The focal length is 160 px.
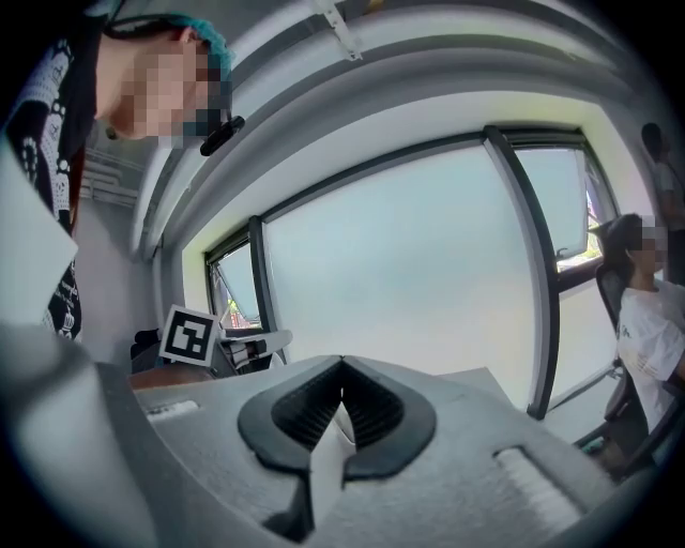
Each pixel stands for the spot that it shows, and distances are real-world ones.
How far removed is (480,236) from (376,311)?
0.673m

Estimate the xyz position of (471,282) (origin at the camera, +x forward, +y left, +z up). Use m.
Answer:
(0.682, -0.622, -0.034)

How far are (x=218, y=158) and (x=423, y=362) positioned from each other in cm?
169.1

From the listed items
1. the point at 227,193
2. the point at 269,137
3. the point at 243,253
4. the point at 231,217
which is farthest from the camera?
the point at 243,253

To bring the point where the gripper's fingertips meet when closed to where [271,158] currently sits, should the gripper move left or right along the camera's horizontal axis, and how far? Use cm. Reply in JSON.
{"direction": "left", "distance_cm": 38.4}

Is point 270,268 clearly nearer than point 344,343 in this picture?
No

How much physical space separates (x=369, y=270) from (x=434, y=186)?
0.577 m

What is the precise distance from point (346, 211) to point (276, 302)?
0.789 m

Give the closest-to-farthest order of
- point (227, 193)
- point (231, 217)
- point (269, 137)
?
point (269, 137) → point (227, 193) → point (231, 217)

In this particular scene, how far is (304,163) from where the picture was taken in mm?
740

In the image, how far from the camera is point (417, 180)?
0.771m

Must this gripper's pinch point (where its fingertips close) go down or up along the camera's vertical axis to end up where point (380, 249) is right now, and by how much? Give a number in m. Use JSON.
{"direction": "up", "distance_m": 0.188}

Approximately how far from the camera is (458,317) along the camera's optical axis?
2.310ft

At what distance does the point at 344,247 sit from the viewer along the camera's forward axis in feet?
3.049

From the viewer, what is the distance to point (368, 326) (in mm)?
878

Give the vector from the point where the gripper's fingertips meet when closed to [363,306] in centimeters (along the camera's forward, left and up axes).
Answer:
(78.2, -10.7, -12.3)

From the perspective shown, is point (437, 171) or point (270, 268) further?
point (270, 268)

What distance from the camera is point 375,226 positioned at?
86.3 cm

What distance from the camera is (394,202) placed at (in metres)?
0.822

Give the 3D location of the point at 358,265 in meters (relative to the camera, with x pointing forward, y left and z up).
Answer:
(0.899, -0.070, 0.051)

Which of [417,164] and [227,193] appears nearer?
[417,164]

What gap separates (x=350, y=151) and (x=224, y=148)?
742 millimetres

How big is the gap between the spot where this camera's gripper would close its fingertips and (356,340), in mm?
865

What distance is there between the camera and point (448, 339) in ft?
2.360

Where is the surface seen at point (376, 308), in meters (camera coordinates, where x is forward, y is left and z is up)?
(0.862, -0.167, -0.184)

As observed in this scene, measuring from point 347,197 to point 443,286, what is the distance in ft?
2.410

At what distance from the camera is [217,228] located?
3.563ft
